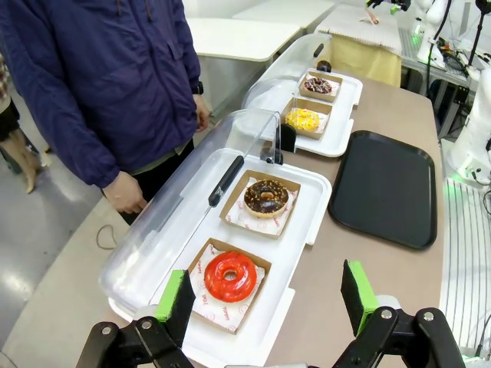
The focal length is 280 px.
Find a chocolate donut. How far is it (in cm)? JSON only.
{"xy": [266, 197], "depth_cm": 58.3}
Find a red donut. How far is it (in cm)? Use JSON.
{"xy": [235, 264], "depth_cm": 47.2}
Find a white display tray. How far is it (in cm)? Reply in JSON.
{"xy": [209, 345], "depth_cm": 40.8}
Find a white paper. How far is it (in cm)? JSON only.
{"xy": [227, 314], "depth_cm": 44.6}
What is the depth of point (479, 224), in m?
0.661
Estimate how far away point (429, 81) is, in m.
1.517
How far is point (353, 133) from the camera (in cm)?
74.4
